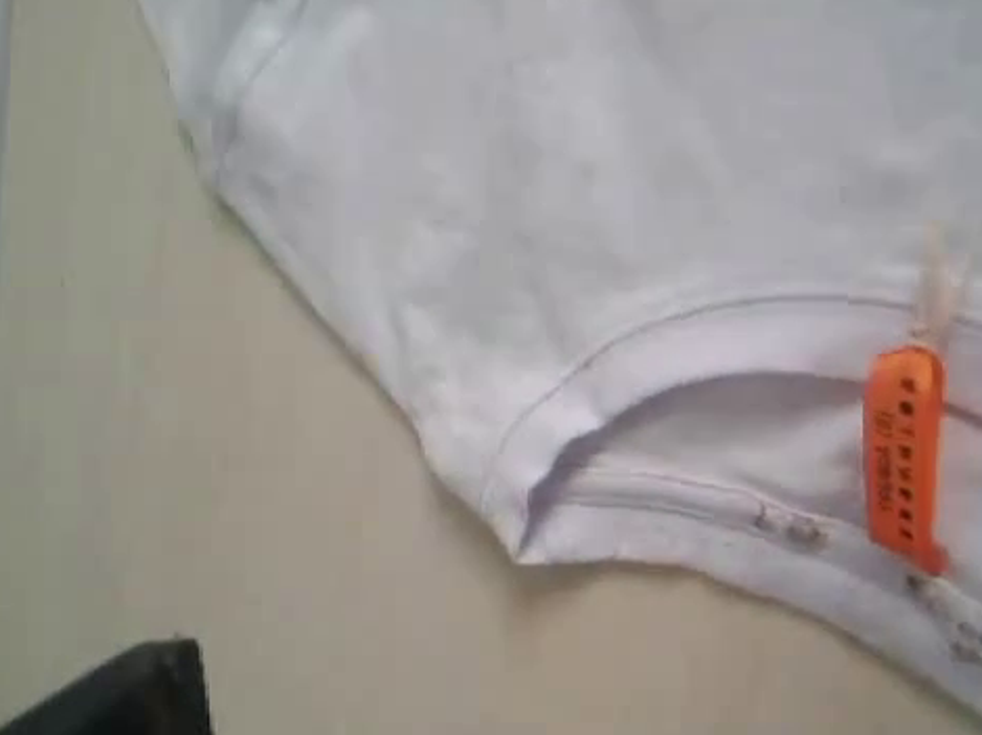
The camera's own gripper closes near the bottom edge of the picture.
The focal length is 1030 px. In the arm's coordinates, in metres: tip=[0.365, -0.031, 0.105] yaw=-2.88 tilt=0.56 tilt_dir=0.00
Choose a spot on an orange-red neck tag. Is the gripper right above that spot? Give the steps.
Orange-red neck tag: at (905, 457)
Spot straight below the gripper: (906, 490)
Error right in the picture ≈ 0.000 m
Error up in the picture ≈ 0.007 m
Picture right, in the arm's axes = (cos(yaw), sin(yaw)) = (cos(-2.88), sin(-2.88)) = (-0.966, -0.259)
Picture up, in the arm's axes = (-sin(yaw), cos(yaw)) = (0.259, -0.966)
Move = error right × picture right + error up × picture up = 0.000 × (-0.966, -0.259) + 0.007 × (0.259, -0.966) = (0.002, -0.007) m
New position = tip + move = (0.365, -0.031) + (0.002, -0.007) = (0.367, -0.038) m
Distance to move = √(0.002² + (-0.007)²) = 0.007 m
Lined up (within 0.02 m)? 0.007 < 0.02, so yes
